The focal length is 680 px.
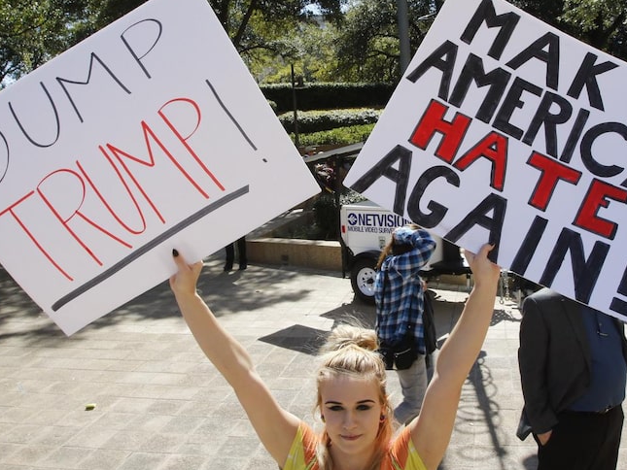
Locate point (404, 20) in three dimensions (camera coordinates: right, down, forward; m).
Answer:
(1.18, -2.76, 8.73)

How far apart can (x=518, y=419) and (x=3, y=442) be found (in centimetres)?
413

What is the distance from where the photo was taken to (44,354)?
25.9 feet

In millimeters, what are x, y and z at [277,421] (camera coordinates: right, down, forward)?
(-106, 555, 2037)

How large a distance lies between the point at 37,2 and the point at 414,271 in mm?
16557

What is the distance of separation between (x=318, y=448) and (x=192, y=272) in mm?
669

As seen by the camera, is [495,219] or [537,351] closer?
[495,219]

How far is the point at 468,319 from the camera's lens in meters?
1.99

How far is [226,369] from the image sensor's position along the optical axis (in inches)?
80.6

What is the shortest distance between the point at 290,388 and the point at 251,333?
6.40 ft

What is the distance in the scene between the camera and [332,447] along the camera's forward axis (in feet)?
6.68

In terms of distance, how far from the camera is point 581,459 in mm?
3134

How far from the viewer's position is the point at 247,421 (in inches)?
222

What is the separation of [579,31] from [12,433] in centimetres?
2416

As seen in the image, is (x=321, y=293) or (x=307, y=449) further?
(x=321, y=293)

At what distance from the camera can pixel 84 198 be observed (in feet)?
7.54

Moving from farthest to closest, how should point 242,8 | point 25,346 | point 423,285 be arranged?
point 242,8 > point 25,346 > point 423,285

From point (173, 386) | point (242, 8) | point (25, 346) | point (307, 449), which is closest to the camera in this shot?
point (307, 449)

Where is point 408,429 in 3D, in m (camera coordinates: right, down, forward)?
(0.28, 0.58, 2.02)

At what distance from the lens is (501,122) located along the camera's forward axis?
2230 millimetres

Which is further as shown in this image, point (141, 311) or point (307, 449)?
point (141, 311)

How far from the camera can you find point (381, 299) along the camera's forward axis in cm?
471

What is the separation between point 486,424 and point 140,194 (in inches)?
154
